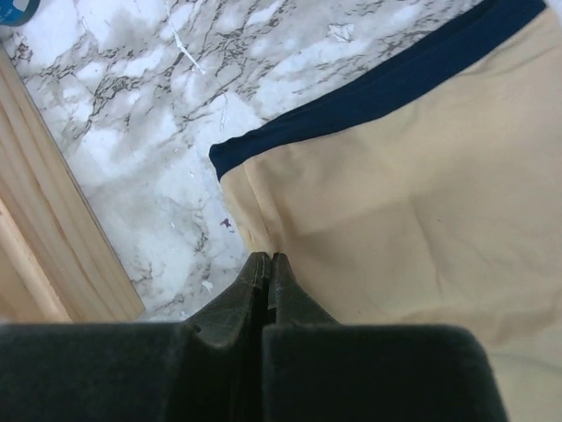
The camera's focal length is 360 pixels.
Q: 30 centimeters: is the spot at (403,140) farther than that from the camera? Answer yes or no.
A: No
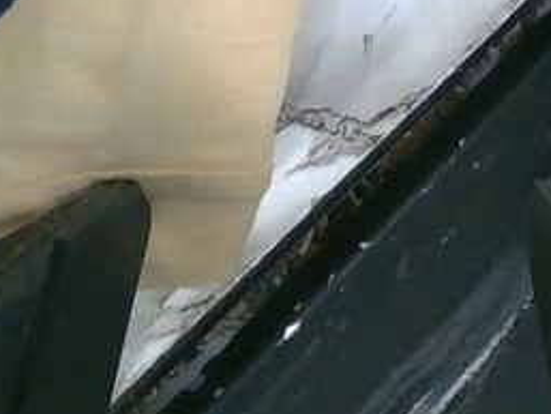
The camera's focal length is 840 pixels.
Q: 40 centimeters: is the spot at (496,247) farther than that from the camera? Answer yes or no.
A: No
